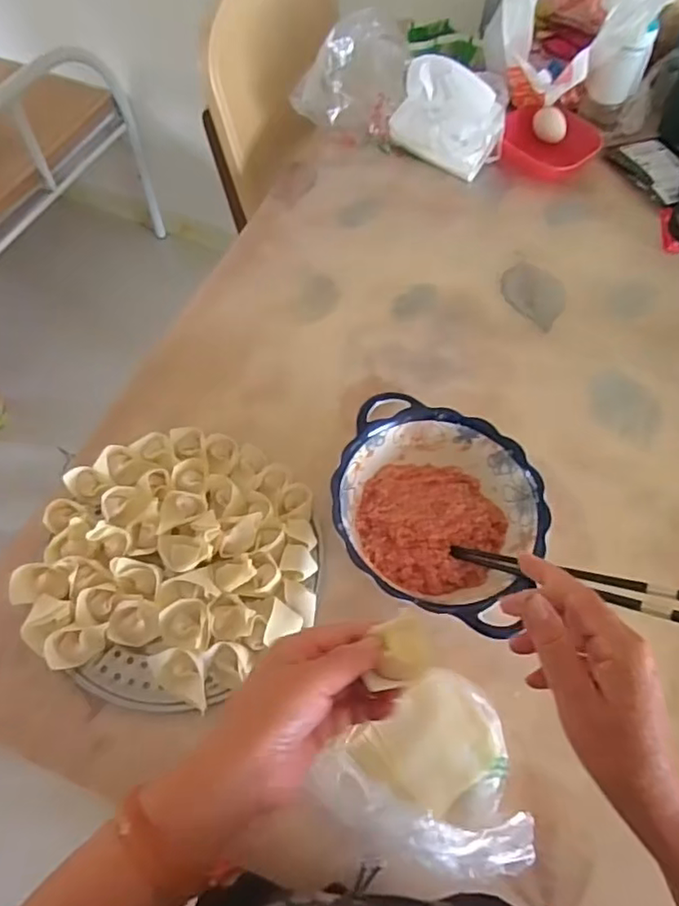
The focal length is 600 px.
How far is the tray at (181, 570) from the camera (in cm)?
57.1
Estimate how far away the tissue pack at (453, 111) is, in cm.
86.4
